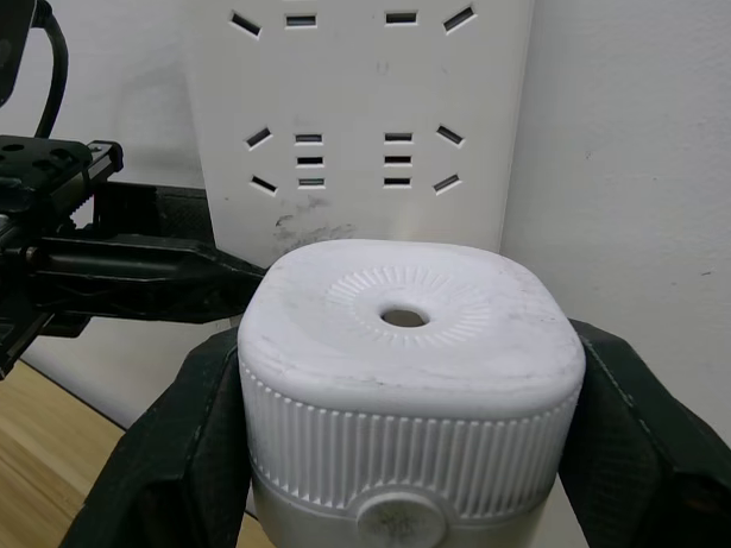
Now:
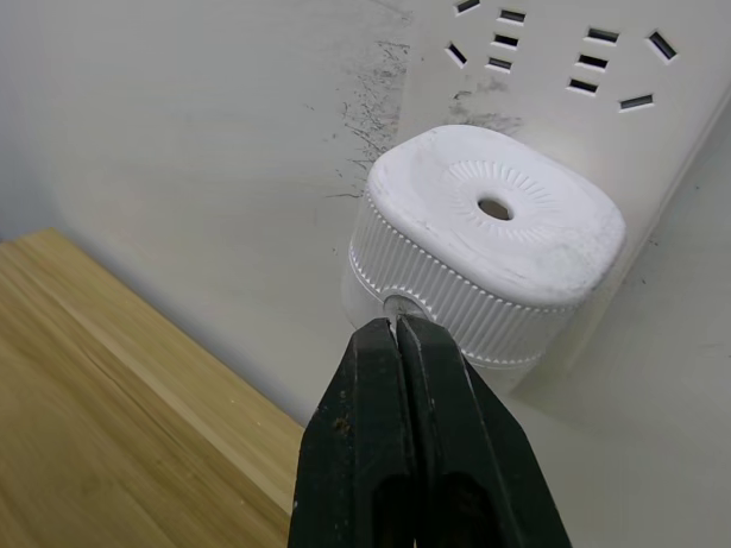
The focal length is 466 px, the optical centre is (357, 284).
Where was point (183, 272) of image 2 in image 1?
[104, 353]
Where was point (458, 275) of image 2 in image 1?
moved
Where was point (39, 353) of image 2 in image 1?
out of view
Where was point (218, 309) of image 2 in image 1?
[141, 386]
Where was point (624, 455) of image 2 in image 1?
hidden
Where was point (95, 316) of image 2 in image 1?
[15, 408]
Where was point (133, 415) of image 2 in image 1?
[53, 509]
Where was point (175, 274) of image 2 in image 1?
[97, 355]
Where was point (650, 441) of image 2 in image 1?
hidden
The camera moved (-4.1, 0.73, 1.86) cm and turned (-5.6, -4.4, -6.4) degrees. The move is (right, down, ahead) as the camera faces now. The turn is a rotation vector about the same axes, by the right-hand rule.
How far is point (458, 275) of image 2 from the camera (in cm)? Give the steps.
Match in image 1: it moved, so can't triangulate
Estimated depth ≈ 9.9 cm
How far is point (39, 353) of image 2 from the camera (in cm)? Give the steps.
Match in image 1: out of view, so can't triangulate
Estimated depth ≈ 36.5 cm
